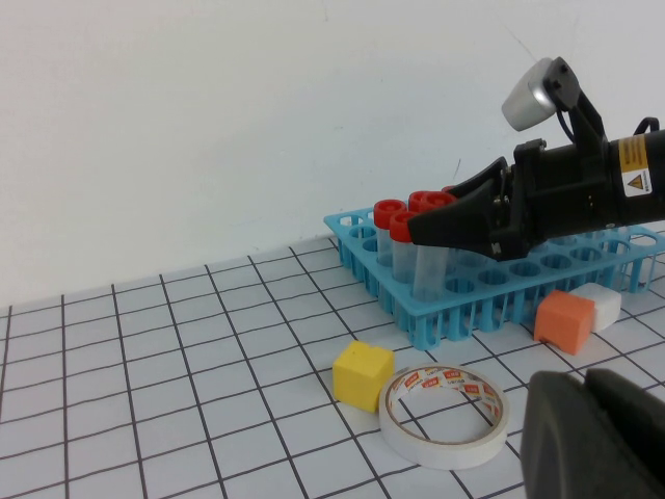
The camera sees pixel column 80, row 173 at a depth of 594 mm.
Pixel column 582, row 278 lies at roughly 566 mm from the camera.
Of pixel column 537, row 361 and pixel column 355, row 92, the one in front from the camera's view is pixel column 537, row 361.
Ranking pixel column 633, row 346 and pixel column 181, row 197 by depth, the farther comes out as pixel column 181, row 197.
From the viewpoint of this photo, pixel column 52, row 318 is 598 mm away.
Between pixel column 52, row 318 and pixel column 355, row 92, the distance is 377 mm.
